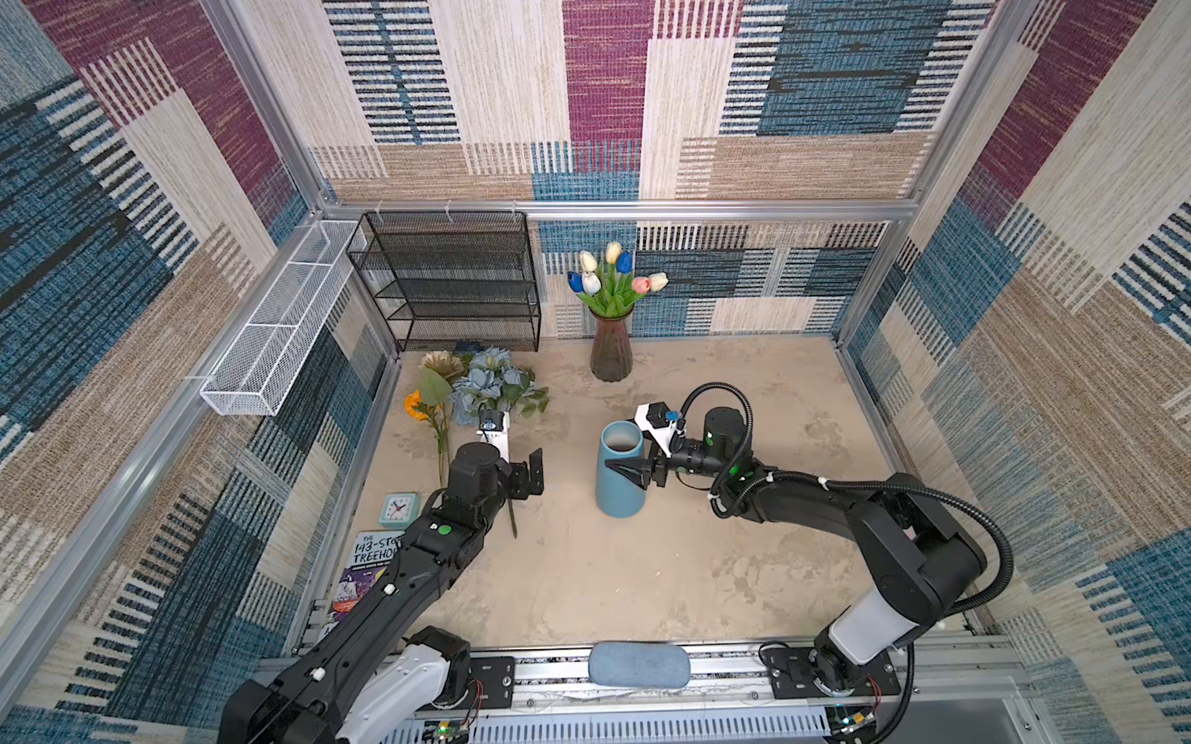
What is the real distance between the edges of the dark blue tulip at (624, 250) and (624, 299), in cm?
10.8
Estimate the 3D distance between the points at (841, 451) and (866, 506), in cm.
59.0
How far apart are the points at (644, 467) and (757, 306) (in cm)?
67.1
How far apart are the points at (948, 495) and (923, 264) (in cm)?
71.9
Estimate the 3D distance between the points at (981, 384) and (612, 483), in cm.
67.7
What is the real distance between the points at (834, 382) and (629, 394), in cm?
50.7
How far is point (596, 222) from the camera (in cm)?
102.6
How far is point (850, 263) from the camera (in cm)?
112.6
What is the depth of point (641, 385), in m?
1.15
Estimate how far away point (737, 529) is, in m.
0.91
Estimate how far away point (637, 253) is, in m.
1.09
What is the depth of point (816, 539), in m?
0.90
